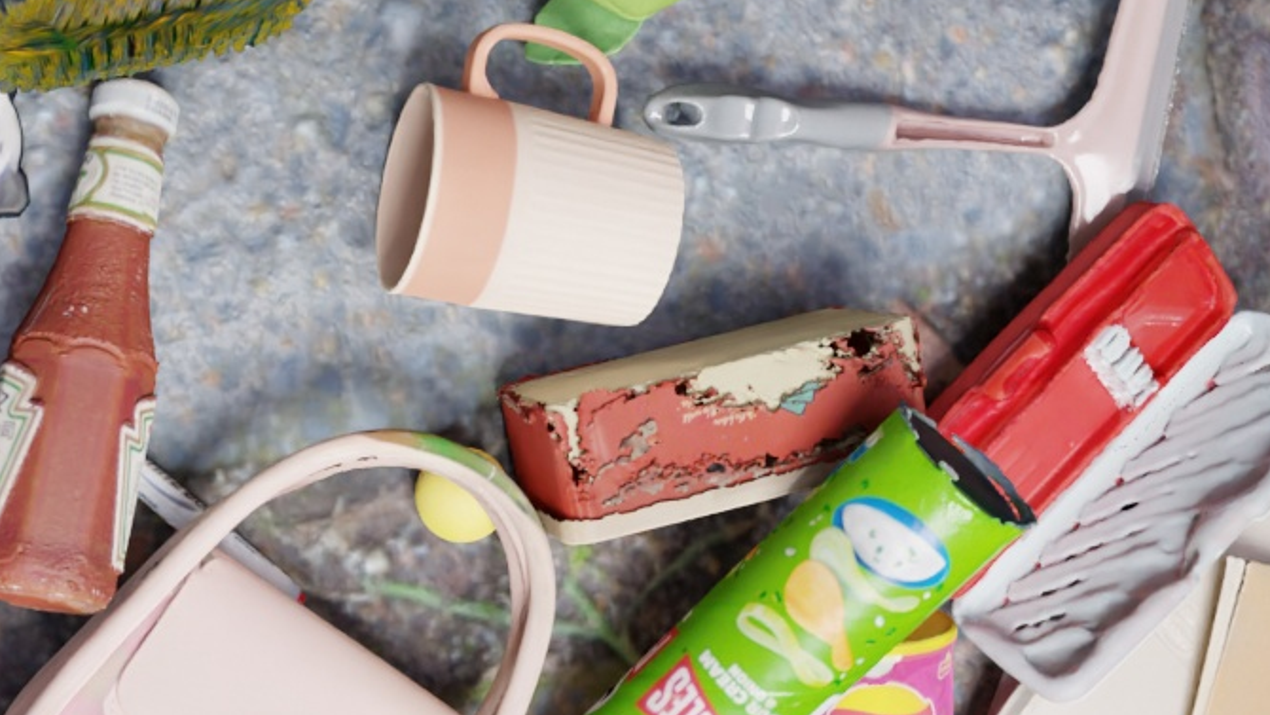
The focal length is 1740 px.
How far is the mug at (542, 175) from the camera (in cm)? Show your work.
Opposite edges: (380, 184), (685, 184)
Actual span ≈ 12.4 cm
Span in the image = 685 − 380 = 305 px
Distance = focal length × actual span / span in the image = 1740 × 12.4 / 305 = 70.7 cm
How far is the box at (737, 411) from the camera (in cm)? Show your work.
Opposite edges: (513, 473), (924, 373)
Actual span ≈ 17.8 cm
Span in the image = √((924 − 513)² + (473 − 373)²) = 423 px
Distance = focal length × actual span / span in the image = 1740 × 17.8 / 423 = 73.2 cm
